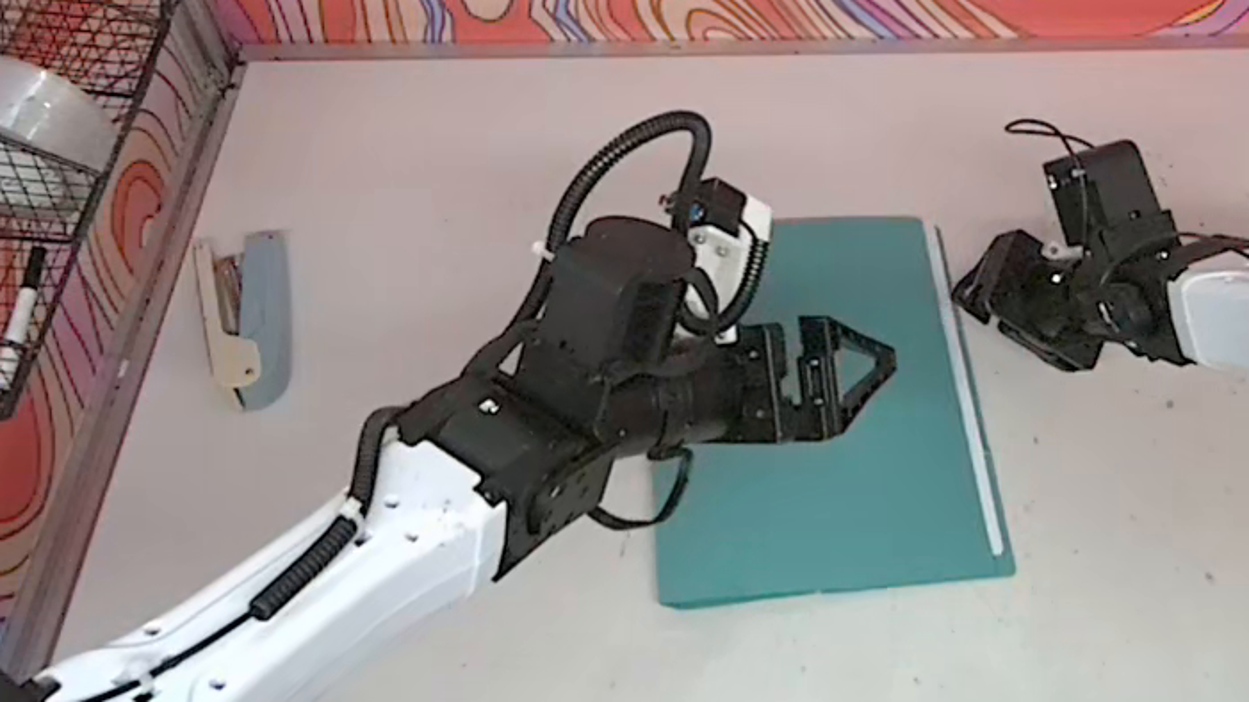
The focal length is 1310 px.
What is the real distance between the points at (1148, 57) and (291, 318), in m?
0.814
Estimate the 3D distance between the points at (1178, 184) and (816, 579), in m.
0.487
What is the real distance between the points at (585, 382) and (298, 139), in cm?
86.4
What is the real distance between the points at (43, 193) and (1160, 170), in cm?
85.6
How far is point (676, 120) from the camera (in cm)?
62.2
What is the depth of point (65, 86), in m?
0.766
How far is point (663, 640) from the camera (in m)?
0.880
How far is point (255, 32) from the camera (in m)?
1.257
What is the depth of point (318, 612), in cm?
49.0
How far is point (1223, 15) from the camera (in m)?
1.268
